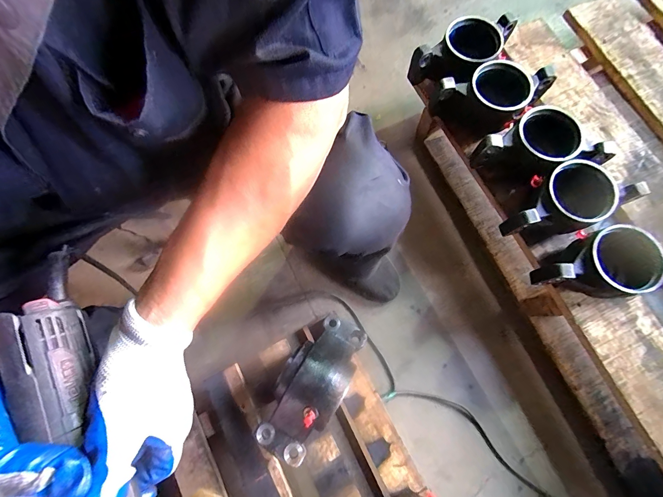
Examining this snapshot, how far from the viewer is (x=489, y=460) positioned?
632mm

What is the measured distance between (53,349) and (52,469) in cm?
8.2

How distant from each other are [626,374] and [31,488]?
0.804 m

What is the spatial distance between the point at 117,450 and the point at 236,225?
173 mm

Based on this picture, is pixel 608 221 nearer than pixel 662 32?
Yes

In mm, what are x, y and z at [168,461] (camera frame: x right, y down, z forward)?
(-133, 174, 260)

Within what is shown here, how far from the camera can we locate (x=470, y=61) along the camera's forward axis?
60.8 cm

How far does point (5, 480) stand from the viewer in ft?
0.642

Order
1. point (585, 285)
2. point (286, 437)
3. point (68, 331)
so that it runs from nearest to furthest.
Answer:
1. point (68, 331)
2. point (286, 437)
3. point (585, 285)

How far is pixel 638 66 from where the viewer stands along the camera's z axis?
77.1 cm

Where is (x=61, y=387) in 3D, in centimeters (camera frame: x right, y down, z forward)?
(-19.9, 10.2, 23.5)

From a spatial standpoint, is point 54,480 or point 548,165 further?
point 548,165

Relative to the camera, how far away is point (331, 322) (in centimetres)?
57.9

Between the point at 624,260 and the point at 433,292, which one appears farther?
the point at 433,292

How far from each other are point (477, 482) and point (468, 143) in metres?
0.677

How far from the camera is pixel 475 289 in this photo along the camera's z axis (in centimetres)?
72.9

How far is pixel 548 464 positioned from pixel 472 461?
0.151 meters

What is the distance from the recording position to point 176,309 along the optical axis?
0.233m

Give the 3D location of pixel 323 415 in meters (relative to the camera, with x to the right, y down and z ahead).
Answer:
(-0.012, 0.241, 0.458)

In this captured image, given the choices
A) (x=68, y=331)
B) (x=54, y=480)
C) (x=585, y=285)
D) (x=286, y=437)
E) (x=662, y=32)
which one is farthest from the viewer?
(x=662, y=32)

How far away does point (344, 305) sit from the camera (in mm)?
715

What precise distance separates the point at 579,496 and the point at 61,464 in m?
0.870

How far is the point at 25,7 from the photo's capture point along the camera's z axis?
0.140m
